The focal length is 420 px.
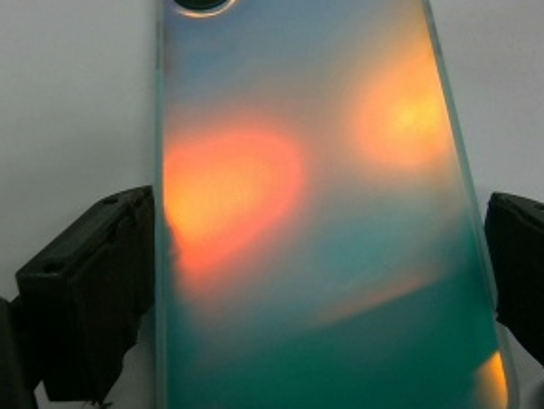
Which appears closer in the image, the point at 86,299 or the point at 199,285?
the point at 86,299

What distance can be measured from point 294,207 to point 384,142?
0.03 metres

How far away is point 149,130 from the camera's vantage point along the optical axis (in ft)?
0.32

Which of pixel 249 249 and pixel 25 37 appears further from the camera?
pixel 25 37

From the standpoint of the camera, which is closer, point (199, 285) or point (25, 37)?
point (199, 285)

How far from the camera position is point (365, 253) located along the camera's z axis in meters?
0.09

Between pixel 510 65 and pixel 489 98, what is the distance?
16 mm

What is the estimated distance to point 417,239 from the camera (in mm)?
89

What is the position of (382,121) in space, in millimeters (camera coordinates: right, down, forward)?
(26, -19, 96)

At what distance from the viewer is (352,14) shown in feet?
0.38

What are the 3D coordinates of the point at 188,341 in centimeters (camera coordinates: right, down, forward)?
(-1.7, 2.8, 8.6)

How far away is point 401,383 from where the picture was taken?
81 millimetres

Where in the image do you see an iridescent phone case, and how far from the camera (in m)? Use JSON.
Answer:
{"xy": [306, 209], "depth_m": 0.091}

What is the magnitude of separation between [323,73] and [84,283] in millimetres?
70

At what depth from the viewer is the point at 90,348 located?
64 mm

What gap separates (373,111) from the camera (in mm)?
97

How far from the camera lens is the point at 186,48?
99mm

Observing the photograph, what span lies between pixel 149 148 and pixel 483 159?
7.6 cm
